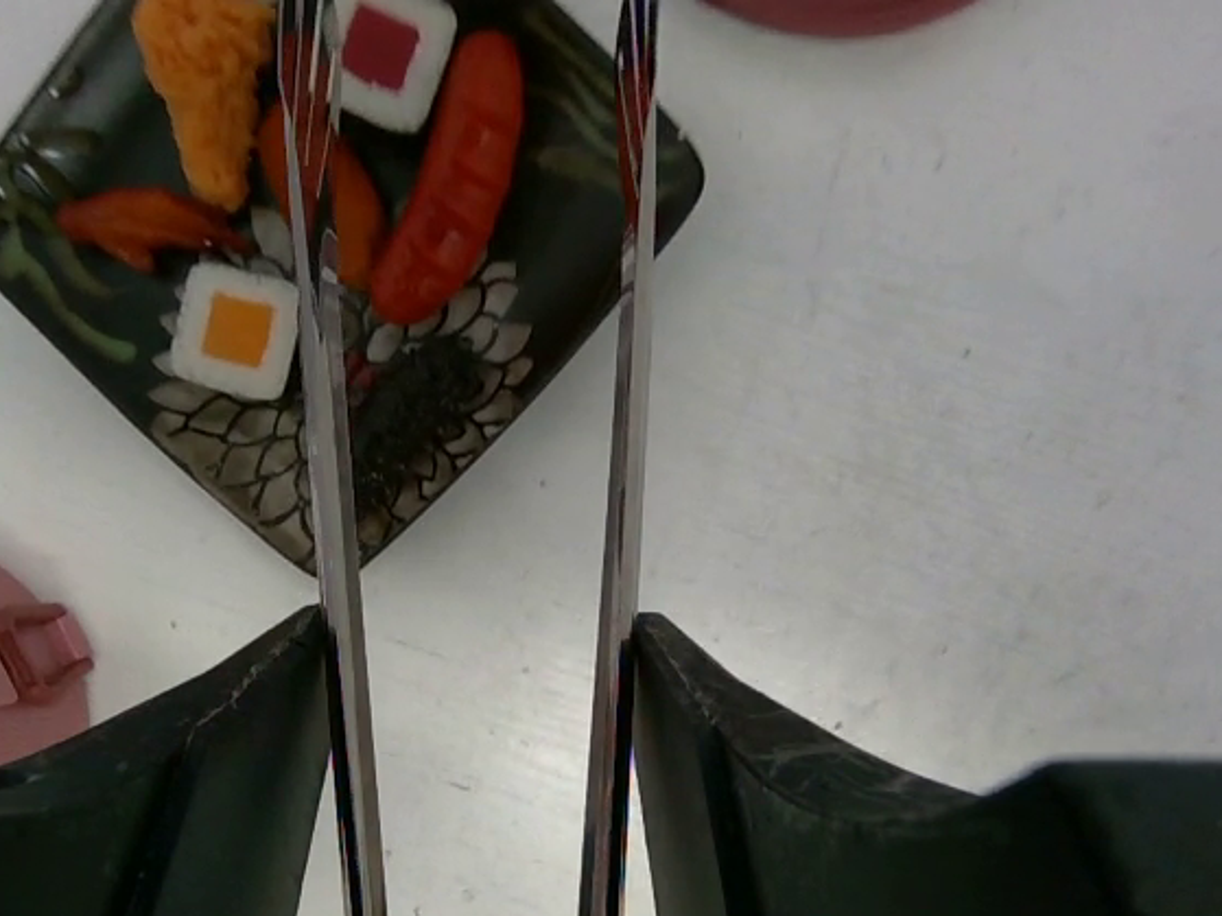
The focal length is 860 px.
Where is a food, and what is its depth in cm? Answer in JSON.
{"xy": [457, 175], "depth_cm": 27.1}
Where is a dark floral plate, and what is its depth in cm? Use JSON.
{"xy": [401, 416], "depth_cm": 28.9}
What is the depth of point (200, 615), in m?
0.33
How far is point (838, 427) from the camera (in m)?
0.30
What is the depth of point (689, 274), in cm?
29.7
